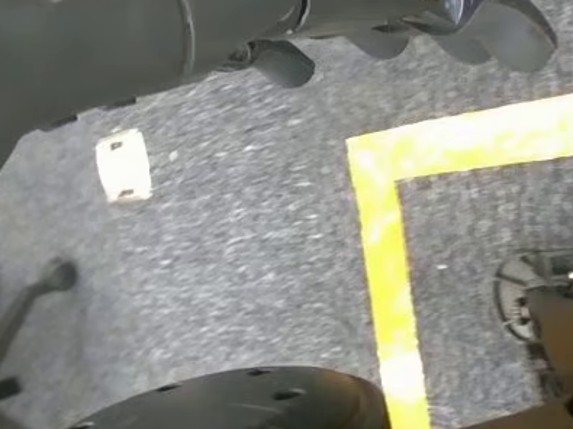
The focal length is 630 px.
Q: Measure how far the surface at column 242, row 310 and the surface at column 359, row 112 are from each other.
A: 381 mm.
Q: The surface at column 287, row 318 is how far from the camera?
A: 923 mm.
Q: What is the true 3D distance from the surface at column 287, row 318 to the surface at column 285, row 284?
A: 50 mm.
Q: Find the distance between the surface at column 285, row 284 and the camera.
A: 916 mm.
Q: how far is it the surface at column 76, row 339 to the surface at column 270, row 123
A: 722 mm.
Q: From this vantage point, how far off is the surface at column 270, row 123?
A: 888 mm.
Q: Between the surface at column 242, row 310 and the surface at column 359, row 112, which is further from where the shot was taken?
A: The surface at column 242, row 310.
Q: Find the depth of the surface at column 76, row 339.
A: 1351 mm.
